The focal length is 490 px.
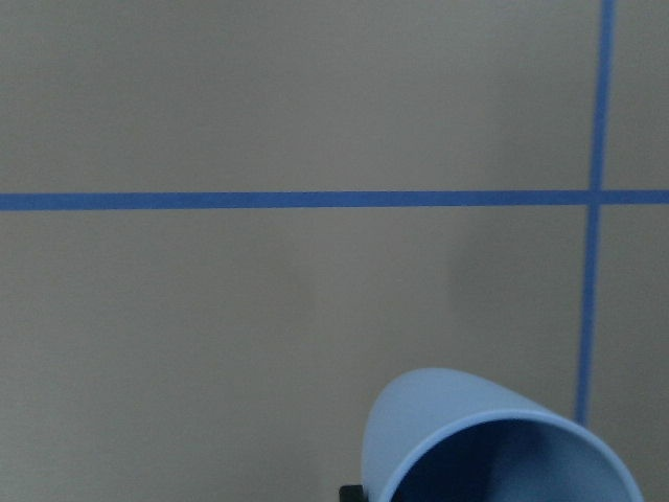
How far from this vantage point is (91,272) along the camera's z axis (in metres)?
0.295

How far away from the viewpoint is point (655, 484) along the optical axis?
14.35 inches

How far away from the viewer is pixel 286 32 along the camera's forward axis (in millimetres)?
298

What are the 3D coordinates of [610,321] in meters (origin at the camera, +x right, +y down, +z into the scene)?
(0.197, 0.048, 0.347)

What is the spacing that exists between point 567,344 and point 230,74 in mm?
290

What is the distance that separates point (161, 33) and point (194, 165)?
0.260ft

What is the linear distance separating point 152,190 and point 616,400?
0.352 metres

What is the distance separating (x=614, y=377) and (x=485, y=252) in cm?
13.7

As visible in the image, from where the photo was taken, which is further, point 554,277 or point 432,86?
point 554,277

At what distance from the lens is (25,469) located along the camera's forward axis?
30.0 centimetres

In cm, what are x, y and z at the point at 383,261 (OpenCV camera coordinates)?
(3.2, 0.5, 32.0)

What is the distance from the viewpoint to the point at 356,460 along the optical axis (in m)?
0.329

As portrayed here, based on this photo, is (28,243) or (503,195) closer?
(28,243)

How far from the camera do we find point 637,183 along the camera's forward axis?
341 mm

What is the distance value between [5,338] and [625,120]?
16.79 inches

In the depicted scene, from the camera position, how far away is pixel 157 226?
0.298 metres

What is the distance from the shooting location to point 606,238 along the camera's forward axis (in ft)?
1.118

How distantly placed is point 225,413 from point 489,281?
196 mm

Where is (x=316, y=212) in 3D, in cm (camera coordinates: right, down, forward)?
(-1.2, -2.6, 31.1)

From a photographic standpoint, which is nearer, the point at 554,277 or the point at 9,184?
the point at 9,184

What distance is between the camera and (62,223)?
0.290 metres
